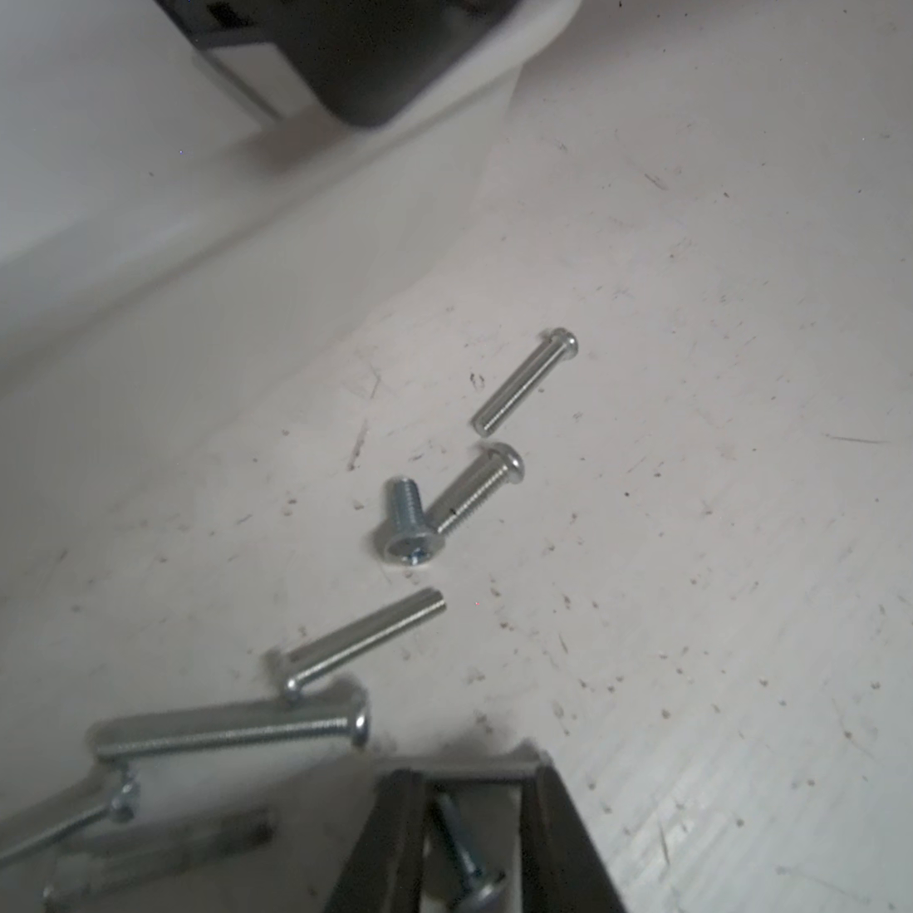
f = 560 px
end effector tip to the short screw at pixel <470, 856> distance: 0.012 m
